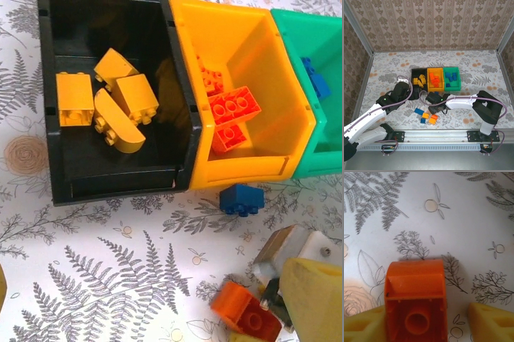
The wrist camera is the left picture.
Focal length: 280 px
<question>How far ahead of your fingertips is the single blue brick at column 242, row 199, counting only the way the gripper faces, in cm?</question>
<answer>About 15.9 cm.</answer>
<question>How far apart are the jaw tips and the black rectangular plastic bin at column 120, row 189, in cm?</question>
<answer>About 14.3 cm.</answer>
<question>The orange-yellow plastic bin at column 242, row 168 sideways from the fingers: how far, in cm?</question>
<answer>Right by 9.8 cm.</answer>
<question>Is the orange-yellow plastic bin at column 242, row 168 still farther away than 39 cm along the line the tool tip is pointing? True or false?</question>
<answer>False.</answer>
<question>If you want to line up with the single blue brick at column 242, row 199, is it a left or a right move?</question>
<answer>Right.</answer>
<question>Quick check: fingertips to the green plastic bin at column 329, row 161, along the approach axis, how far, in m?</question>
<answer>About 0.204 m.</answer>
